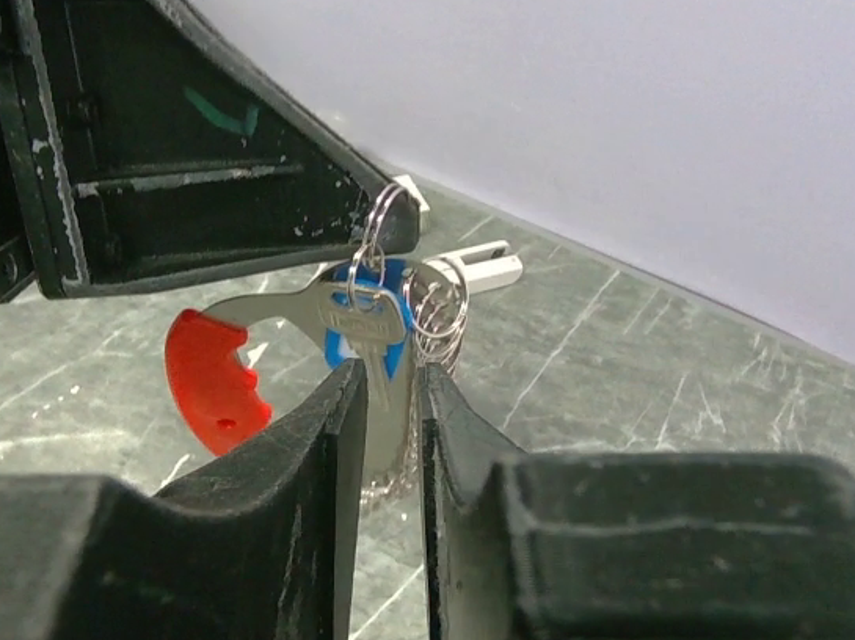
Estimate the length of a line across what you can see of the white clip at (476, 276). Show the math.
Real size ~ 4.4 cm
Endpoints: (470, 248), (481, 293)
Size in the image = sqrt((481 - 470)**2 + (293 - 248)**2) = 46 px
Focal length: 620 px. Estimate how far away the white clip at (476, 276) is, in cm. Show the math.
Depth = focal length * real size / size in the image = 620 * 4.4 / 46 = 59.3 cm
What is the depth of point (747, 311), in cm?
67.9
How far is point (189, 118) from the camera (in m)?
0.14
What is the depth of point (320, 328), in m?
0.18
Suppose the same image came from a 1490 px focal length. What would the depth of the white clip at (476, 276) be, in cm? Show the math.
Depth = focal length * real size / size in the image = 1490 * 4.4 / 46 = 142.5 cm
